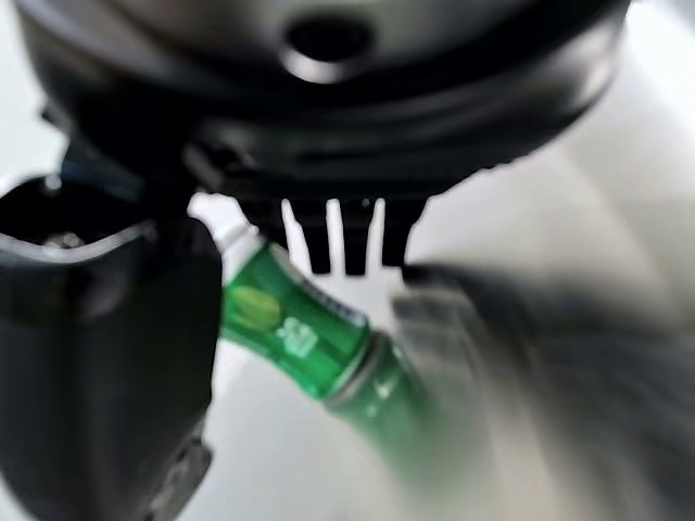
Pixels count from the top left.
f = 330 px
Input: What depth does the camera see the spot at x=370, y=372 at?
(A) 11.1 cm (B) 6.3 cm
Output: A
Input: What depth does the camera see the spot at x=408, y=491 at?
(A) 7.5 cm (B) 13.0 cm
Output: B
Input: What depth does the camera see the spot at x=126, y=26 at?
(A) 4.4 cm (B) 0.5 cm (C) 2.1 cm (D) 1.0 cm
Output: A
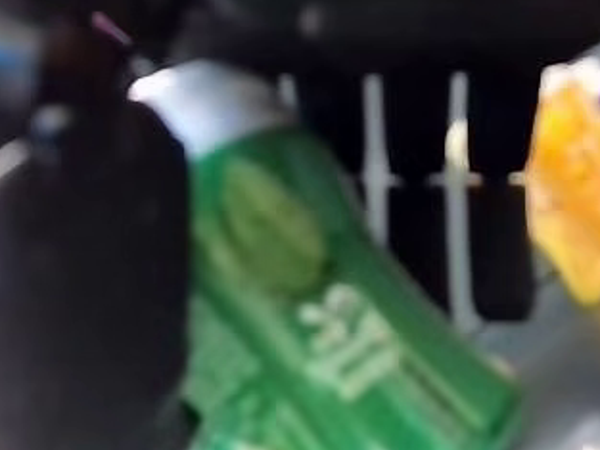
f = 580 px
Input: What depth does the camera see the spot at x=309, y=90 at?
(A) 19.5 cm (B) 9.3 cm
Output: B
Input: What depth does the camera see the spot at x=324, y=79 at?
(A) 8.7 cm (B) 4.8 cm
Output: A
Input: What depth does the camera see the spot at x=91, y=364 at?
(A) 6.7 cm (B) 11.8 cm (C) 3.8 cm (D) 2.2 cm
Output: A
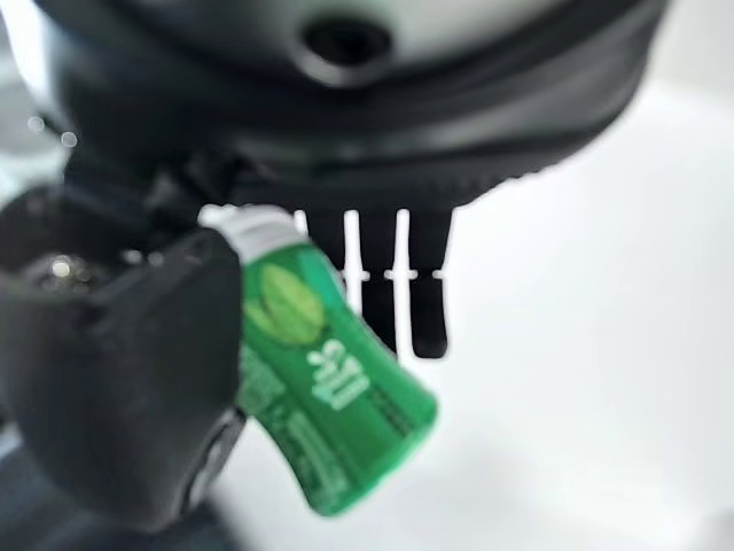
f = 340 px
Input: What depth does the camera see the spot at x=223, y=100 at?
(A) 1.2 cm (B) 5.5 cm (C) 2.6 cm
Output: B
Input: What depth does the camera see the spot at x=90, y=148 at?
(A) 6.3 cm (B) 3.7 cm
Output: A
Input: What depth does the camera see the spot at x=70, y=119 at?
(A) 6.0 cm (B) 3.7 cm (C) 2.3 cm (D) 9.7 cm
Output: A
